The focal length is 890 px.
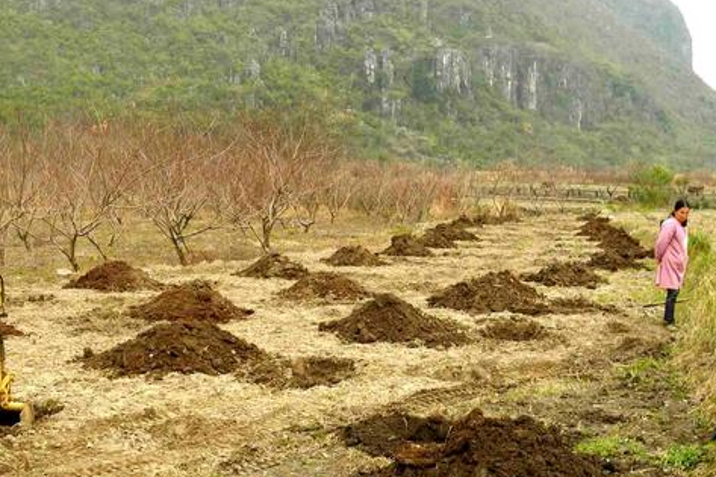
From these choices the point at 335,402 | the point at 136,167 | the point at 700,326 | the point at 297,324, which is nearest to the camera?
the point at 335,402

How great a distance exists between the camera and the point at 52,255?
88.9 ft

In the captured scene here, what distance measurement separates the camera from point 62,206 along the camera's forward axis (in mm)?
21817

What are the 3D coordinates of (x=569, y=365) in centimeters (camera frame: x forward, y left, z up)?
(1230, -285, -174)

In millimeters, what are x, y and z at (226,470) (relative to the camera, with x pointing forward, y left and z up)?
(7764, 1176, -2072)

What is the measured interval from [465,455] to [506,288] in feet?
34.6

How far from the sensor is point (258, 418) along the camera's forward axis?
31.3 feet

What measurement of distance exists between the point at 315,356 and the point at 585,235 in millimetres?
23697

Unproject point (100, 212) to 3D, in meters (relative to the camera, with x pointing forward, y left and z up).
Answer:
(21.35, 6.30, 0.64)

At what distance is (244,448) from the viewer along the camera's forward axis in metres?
8.34

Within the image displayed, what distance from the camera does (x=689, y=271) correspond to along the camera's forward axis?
60.5 ft

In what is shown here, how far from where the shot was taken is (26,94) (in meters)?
59.9

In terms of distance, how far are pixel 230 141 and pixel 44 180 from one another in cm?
1363

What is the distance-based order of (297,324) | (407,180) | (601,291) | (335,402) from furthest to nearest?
(407,180) → (601,291) → (297,324) → (335,402)

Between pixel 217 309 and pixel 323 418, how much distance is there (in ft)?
20.0

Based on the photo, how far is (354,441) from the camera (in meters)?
8.50

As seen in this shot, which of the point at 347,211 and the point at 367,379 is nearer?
the point at 367,379

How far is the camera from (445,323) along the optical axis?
14.8m

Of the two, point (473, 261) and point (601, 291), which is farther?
point (473, 261)

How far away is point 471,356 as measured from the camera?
12.9 m

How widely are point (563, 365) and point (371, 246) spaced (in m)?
19.2

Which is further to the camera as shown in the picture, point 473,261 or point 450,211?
point 450,211

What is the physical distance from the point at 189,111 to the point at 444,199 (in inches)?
692
